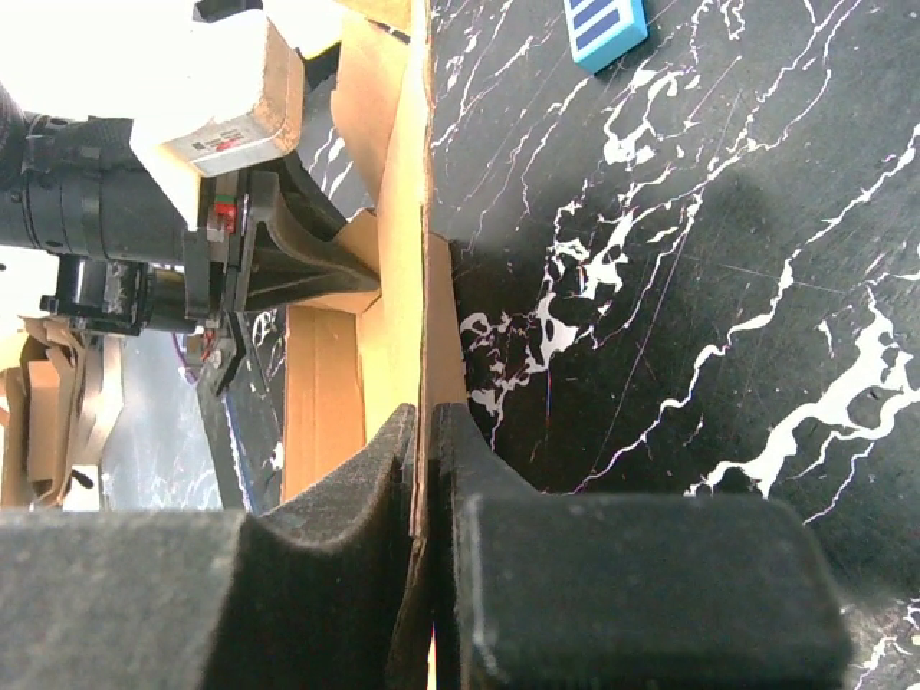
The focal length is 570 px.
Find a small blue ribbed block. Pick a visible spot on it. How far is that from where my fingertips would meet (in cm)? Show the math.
Where the fingertips would meet: at (430, 414), depth ~ 14.9 cm
Small blue ribbed block: at (605, 28), depth ~ 23.1 cm
Forward = object depth - fingertip depth = 23.1 - 14.9 = 8.2 cm
Right of the fingertips ~ 6.8 cm
Down from the fingertips ~ -15.0 cm
Total distance = sqrt(forward**2 + right**2 + down**2) = sqrt(8.2**2 + 6.8**2 + (-15.0)**2) = 18.4 cm
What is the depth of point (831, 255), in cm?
17.4
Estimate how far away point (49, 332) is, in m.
0.799
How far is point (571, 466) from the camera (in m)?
0.238
